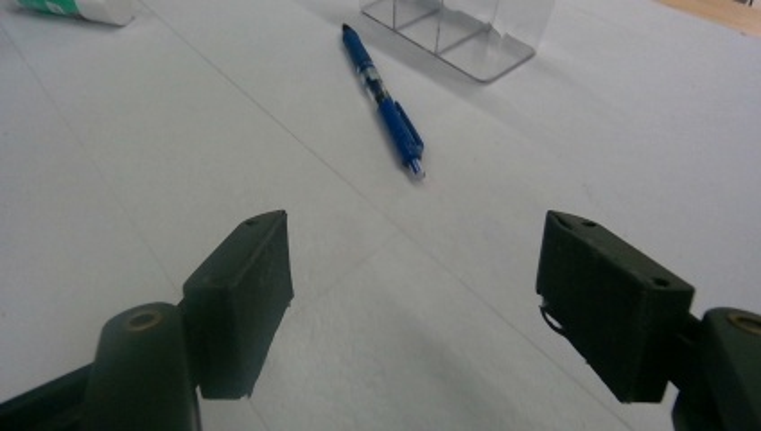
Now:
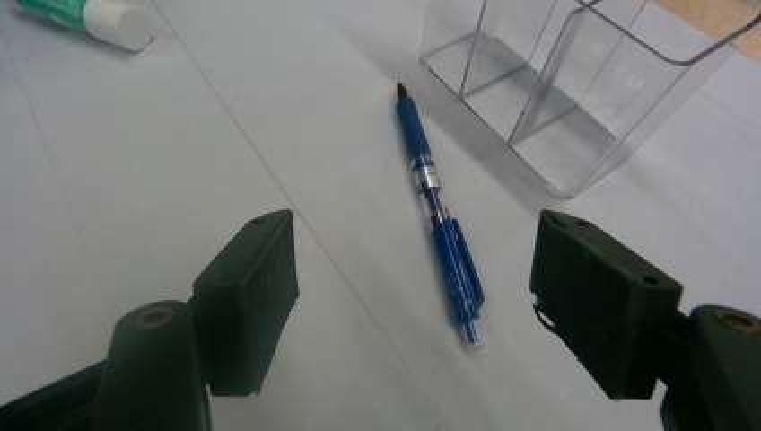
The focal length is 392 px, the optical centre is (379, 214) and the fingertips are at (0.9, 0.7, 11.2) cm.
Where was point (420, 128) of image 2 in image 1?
[362, 46]
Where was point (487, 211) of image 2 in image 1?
[423, 97]
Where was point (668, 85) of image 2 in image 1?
out of view
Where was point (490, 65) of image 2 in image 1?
[415, 8]
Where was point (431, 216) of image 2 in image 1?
[375, 97]
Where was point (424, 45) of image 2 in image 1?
[362, 3]
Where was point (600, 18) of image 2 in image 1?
out of view
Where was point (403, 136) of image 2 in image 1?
[349, 56]
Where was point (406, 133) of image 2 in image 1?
[351, 53]
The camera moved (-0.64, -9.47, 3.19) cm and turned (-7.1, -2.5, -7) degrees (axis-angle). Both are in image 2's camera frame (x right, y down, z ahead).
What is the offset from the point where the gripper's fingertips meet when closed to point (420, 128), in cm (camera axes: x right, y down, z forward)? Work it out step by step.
In image 1: (362, 46)
Lens distortion: small
Corrected for the turn = (362, 46) rotated by (7.1, 2.5, 7) degrees = (404, -15)
Disparity in y = -15 - 128 = -143 px
Pixels from centre = -15 - 214 = -229 px
Depth = (focal length · move down - pixels from centre · move ahead) / disparity = (392 · (-9.47) - (-229) · 3.19) / (-143) = (-3712.24 - (-730.51)) / (-143) = -2981.73 / (-143) = 20.9 cm
Right of the camera = (x - centre x) · depth / focal length = (420 - 379) · 20.9 / 392 = 2.2 cm
Down from the camera = (y - centre y) · depth / focal length = (128 - 214) · 20.9 / 392 = -4.6 cm
From the fingertips = (right, down, depth) - fingertips = (2.2, -4.6, 20.9) - (0.9, 0.7, 11.2) = (1.3, -5.3, 9.7) cm
Would the fingertips close on that exact spot? no
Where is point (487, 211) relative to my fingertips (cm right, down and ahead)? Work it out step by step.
In image 1: (423, 97)
Lens distortion: small
Corrected for the turn = (423, 97) rotated by (7.1, 2.5, 7) degrees = (461, 49)
Disparity in y = 49 - 211 = -162 px
Pixels from centre = 49 - 214 = -165 px
Depth = (focal length · move down - pixels from centre · move ahead) / disparity = (392 · (-9.47) - (-165) · 3.19) / (-162) = (-3712.24 - (-526.35)) / (-162) = -3185.89 / (-162) = 19.7 cm
Right of the camera = (x - centre x) · depth / focal length = (487 - 379) · 19.7 / 392 = 5.4 cm
Down from the camera = (y - centre y) · depth / focal length = (211 - 214) · 19.7 / 392 = -0.2 cm
From the fingertips = (right, down, depth) - fingertips = (5.4, -0.2, 19.7) - (0.9, 0.7, 11.2) = (4.5, -0.9, 8.5) cm
Would the fingertips close on that exact spot? no
